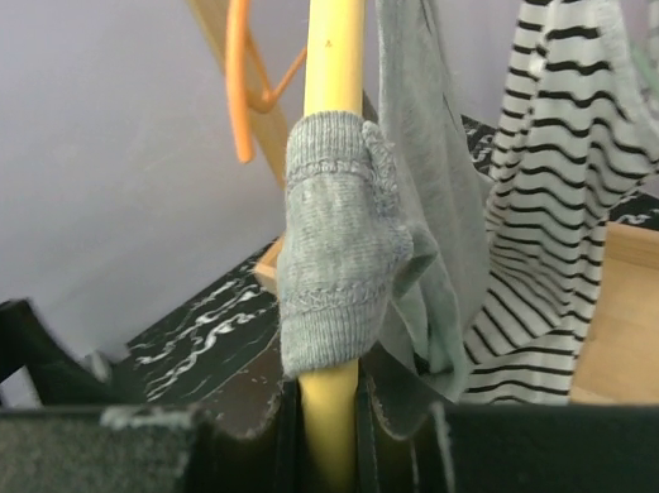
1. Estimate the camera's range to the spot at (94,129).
62.8 cm
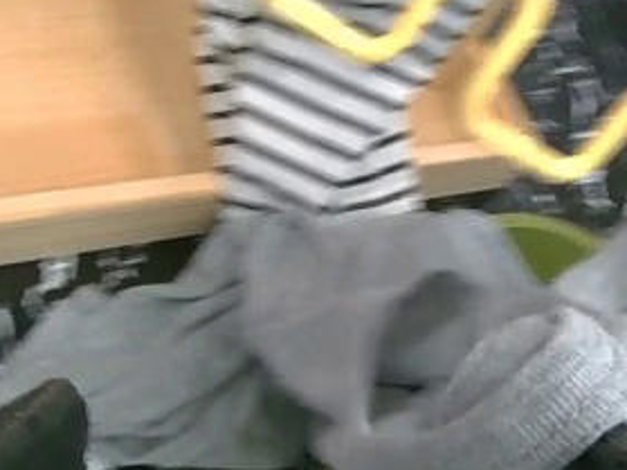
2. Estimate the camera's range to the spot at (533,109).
76.7 cm
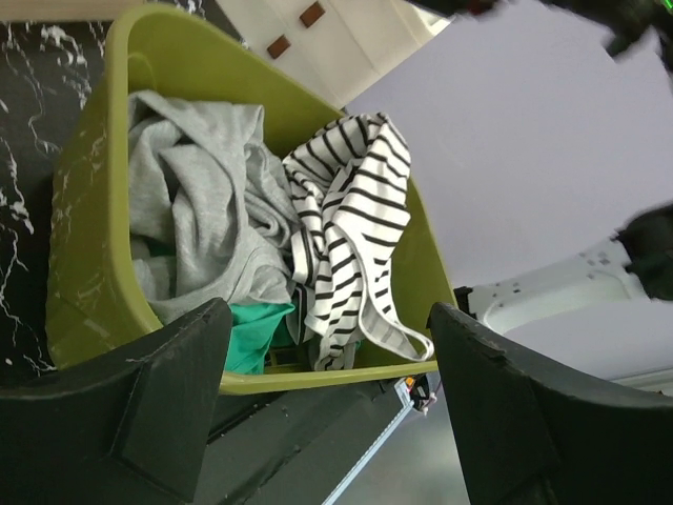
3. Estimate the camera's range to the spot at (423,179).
92.5 cm
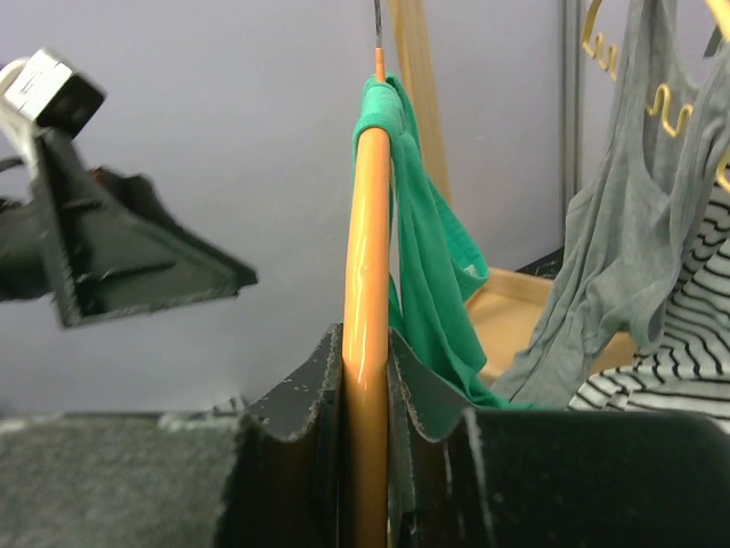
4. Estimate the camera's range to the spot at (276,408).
8.2 cm
